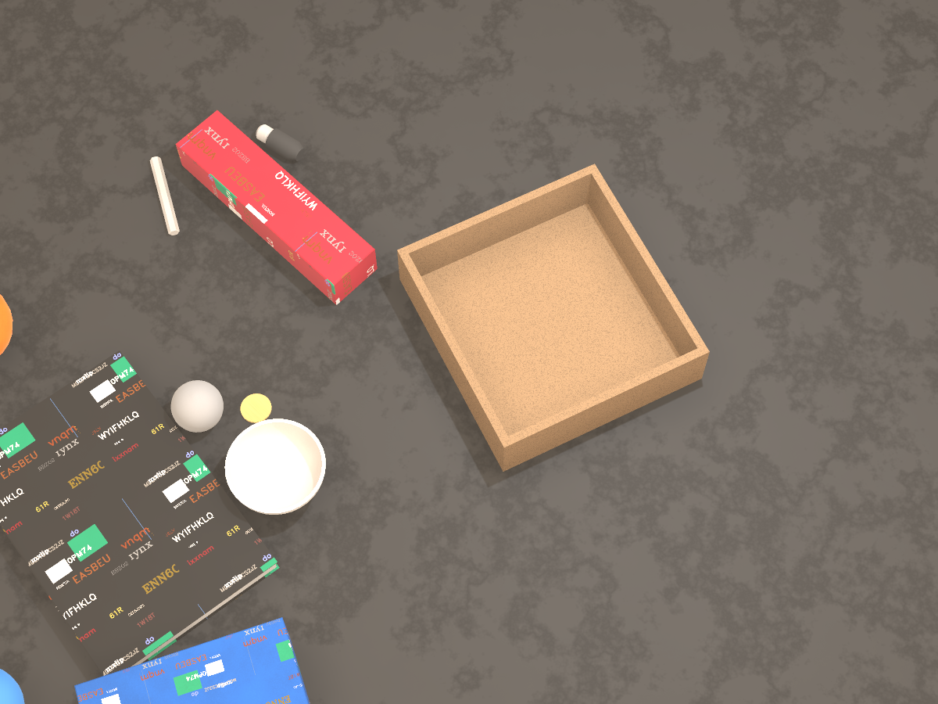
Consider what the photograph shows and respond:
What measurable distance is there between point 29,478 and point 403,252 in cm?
35.7

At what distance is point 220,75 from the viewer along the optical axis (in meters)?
1.555

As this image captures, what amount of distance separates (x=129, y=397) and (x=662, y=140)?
522mm

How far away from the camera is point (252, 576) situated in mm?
1340

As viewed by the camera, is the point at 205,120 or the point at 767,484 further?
the point at 205,120

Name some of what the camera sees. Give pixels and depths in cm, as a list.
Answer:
- ball (197,406): 137.4 cm
- bin (551,316): 144.8 cm

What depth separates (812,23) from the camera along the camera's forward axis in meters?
1.576

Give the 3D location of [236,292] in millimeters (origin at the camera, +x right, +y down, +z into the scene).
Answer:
(-200, -51, 1462)

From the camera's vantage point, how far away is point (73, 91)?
60.96 inches

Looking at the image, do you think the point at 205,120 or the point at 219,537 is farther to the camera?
the point at 205,120

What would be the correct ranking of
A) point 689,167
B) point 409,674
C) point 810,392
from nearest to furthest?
point 409,674
point 810,392
point 689,167

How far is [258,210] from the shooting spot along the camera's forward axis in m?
1.453

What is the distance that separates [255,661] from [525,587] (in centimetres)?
22.5

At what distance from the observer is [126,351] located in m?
1.439

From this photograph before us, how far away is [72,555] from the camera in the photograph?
4.421 feet

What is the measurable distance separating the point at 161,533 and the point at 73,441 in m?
0.110

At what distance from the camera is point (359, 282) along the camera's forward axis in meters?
1.462

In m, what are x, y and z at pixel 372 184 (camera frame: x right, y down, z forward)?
(-0.086, -0.149, 1.506)
